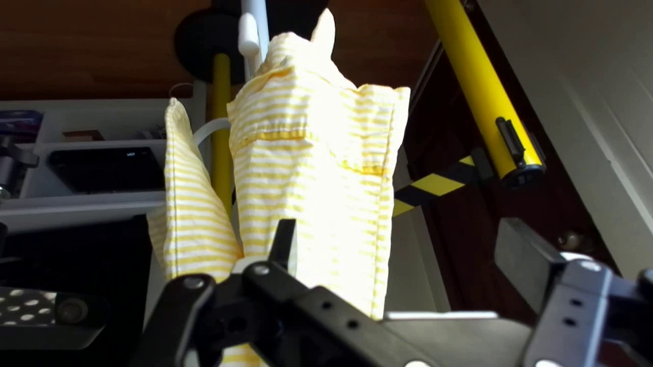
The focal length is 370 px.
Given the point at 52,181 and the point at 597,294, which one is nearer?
the point at 597,294

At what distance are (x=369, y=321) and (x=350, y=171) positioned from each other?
200 millimetres

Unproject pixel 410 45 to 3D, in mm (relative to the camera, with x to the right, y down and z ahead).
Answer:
(362, -629, 1668)

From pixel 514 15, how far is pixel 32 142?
187.1 cm

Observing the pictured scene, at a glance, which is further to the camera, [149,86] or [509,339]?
[149,86]

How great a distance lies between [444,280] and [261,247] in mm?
1758

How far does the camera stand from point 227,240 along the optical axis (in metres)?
0.26

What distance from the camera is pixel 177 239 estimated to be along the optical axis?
0.24 meters

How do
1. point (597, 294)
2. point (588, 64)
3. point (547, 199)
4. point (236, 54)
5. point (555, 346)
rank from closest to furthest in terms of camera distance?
1. point (555, 346)
2. point (597, 294)
3. point (588, 64)
4. point (547, 199)
5. point (236, 54)

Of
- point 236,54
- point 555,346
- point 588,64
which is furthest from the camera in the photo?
point 236,54

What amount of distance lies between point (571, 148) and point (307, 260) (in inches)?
42.27

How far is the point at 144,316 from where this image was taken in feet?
4.14

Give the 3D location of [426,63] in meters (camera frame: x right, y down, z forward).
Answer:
(0.462, -0.584, 1.782)

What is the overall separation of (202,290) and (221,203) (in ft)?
0.64

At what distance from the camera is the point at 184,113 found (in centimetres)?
34.5

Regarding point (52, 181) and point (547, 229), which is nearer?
point (547, 229)

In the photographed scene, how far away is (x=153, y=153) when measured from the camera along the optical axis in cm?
149.9

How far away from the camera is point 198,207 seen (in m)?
0.26

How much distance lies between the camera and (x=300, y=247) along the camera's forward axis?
231 mm

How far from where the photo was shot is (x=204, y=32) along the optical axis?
1399 mm

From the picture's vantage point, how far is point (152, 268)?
134.2 centimetres

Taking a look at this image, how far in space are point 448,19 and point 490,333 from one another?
807mm

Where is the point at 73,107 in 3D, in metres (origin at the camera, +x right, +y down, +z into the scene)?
(-1.057, -0.328, 1.548)
